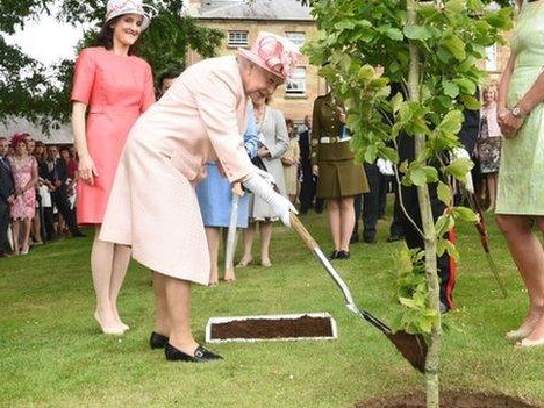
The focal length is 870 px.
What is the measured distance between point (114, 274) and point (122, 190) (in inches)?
43.3

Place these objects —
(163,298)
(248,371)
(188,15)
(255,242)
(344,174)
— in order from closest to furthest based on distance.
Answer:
(248,371), (163,298), (344,174), (255,242), (188,15)

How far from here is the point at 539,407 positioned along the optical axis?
3.75 metres

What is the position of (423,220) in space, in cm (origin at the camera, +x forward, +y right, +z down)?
(368, 64, 7)

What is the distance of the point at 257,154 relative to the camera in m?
9.72

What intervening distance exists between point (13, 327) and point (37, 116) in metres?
12.4

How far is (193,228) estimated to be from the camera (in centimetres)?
499

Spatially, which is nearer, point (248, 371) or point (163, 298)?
point (248, 371)

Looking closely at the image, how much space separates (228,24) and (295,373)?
55.3 m

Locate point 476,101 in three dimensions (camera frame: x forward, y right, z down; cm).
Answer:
(372, 88, -44)

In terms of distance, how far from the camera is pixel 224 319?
594cm

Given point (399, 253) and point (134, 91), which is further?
point (134, 91)

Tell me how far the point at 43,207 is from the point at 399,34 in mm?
16942

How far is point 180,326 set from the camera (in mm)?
4995

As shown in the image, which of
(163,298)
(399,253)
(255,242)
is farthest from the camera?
(255,242)

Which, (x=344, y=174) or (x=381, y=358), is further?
(x=344, y=174)

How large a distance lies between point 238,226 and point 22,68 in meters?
10.5

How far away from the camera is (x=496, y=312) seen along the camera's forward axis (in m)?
5.95

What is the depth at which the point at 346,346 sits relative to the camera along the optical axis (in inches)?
199

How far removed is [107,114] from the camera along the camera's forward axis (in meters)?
6.23

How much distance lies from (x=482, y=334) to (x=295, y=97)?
5322cm

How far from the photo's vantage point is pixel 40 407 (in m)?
4.17

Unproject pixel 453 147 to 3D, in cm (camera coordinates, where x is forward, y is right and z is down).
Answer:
(357, 75, -23)
